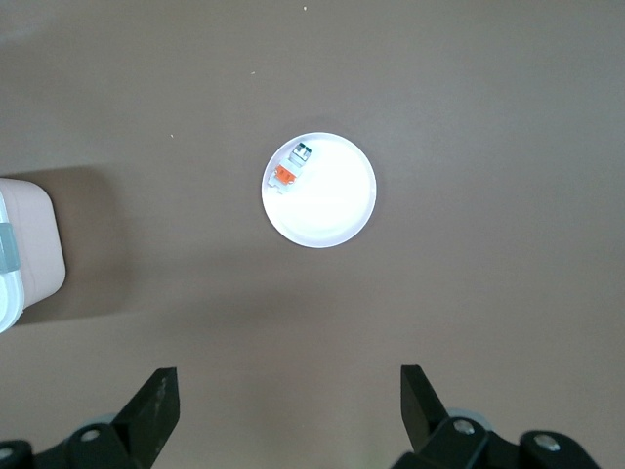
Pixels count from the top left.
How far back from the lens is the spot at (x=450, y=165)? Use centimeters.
The spot at (x=450, y=165) appears at a camera distance of 61.8cm.
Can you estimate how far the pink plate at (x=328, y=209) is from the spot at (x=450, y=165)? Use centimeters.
The actual distance between the spot at (x=450, y=165) and the pink plate at (x=328, y=209) is close to 21.2cm.
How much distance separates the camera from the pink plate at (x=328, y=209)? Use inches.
From the viewpoint of this photo, the pink plate at (x=328, y=209) is 24.7in away.
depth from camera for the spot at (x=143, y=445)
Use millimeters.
Along the camera's viewing axis, the spot at (x=143, y=445) is 120mm out.
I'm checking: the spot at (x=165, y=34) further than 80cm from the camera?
No
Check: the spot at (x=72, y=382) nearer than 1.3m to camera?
Yes
